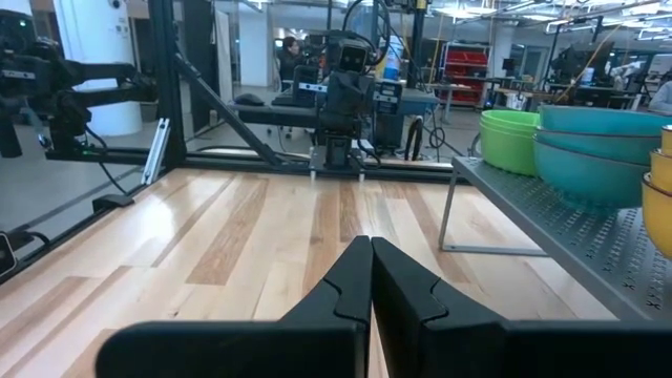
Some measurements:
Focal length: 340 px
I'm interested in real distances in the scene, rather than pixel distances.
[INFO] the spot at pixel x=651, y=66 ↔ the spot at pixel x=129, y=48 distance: 202 inches.
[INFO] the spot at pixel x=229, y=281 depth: 15 inches.
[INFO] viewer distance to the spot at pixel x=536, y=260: 19 inches.
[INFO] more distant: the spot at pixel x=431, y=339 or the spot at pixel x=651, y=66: The spot at pixel x=651, y=66.
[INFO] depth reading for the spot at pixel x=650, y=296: 7 inches.
